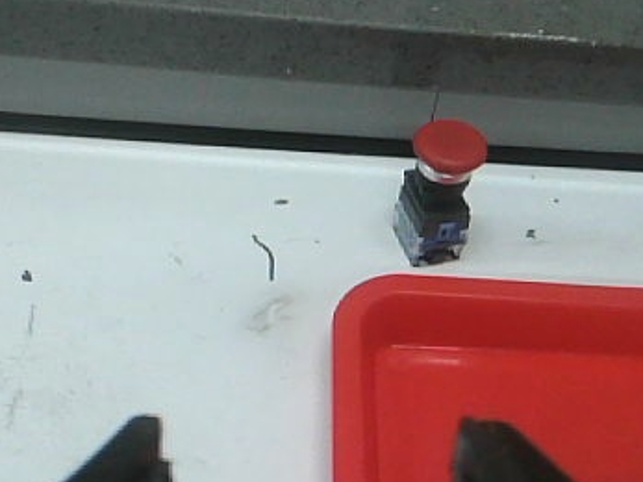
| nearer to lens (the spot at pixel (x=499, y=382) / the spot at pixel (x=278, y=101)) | The spot at pixel (x=499, y=382). |
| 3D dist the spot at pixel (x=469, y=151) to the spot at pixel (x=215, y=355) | 16.3 centimeters. |
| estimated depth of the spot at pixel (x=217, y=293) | 47.6 centimeters. |
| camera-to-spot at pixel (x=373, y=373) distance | 44.1 centimeters. |
